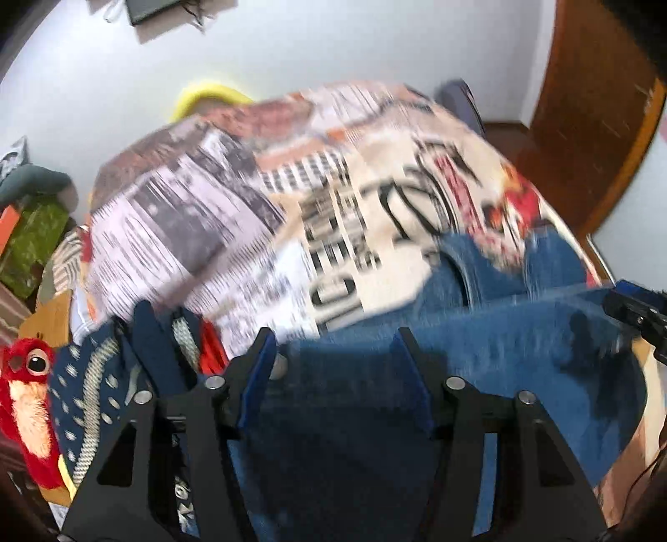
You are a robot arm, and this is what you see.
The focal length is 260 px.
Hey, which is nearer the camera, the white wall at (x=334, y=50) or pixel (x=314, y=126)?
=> pixel (x=314, y=126)
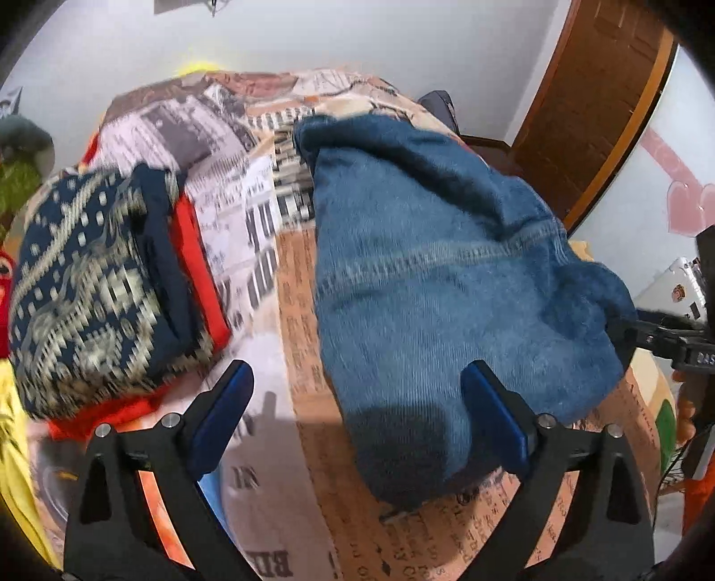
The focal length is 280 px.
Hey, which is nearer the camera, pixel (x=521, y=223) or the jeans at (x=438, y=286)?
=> the jeans at (x=438, y=286)
